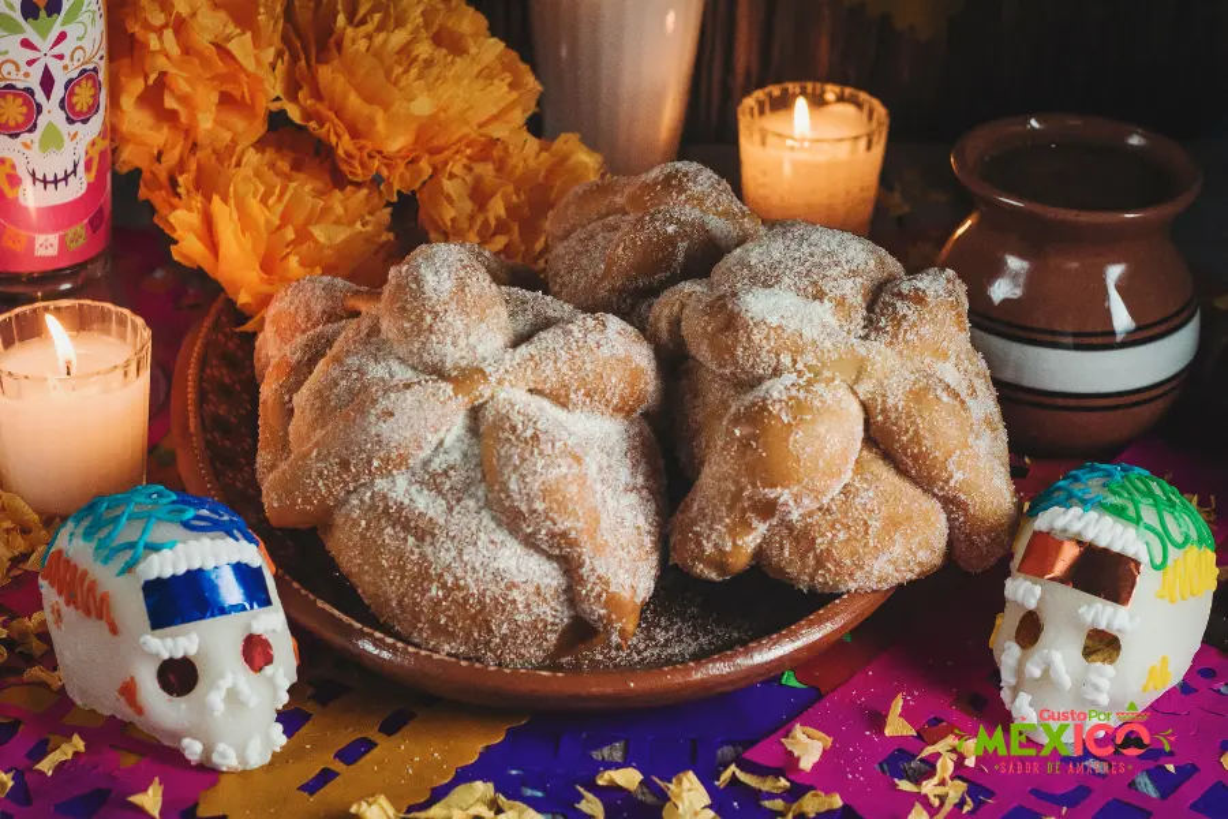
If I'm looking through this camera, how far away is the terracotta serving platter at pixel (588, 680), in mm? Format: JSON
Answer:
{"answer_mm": 574}
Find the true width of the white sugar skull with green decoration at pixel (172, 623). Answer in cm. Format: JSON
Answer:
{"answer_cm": 6.4}
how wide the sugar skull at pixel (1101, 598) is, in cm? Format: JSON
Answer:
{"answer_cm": 5.7}
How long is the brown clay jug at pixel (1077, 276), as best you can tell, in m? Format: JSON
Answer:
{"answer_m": 0.114}
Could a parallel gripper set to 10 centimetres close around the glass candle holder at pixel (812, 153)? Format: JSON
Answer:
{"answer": true}
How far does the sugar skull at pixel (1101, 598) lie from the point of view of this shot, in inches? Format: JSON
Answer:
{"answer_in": 22.8}
